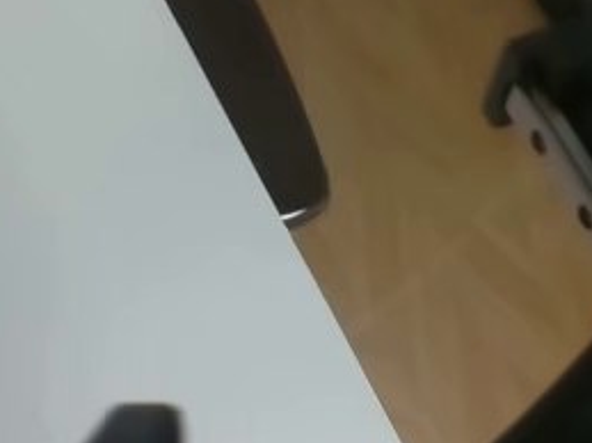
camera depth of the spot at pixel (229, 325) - 545 millimetres.
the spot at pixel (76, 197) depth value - 495 millimetres.
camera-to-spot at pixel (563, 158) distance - 215 millimetres.
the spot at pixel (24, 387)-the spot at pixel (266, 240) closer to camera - The spot at pixel (24, 387).
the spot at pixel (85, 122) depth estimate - 516 millimetres.
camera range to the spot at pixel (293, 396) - 564 millimetres.
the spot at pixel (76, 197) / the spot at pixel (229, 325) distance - 87 millimetres.
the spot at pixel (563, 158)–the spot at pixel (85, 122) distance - 325 millimetres.
